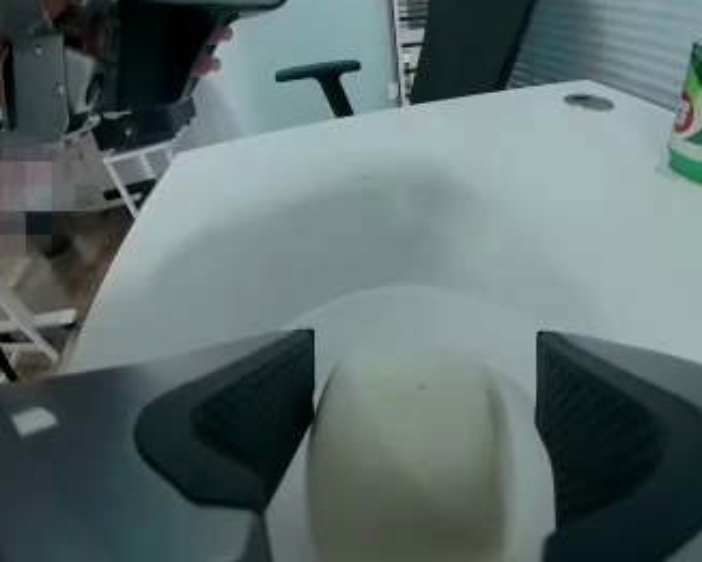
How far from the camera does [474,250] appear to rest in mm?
179

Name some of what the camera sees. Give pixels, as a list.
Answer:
- bun (414, 461)

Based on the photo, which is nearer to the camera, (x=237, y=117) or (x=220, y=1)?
(x=220, y=1)

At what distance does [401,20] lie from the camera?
1.474 meters

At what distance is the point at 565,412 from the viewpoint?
0.071m

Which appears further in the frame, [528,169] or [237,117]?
[237,117]

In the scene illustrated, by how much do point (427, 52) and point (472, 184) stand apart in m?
0.665

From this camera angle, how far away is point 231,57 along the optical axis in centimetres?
147.7

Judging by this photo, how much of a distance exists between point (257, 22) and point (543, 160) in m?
1.799

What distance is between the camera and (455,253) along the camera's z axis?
0.182m

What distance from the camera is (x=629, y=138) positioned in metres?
0.220

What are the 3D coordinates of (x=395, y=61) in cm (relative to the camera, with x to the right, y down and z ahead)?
(20.8, -124.0, 155.9)

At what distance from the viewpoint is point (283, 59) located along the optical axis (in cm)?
150.9

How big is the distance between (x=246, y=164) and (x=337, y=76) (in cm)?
67.4

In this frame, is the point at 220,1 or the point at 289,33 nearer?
the point at 220,1

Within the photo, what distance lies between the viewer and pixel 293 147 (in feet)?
1.052

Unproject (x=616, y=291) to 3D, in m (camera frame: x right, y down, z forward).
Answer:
(0.133, 0.014, 0.136)

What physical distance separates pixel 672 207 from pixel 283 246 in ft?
0.896
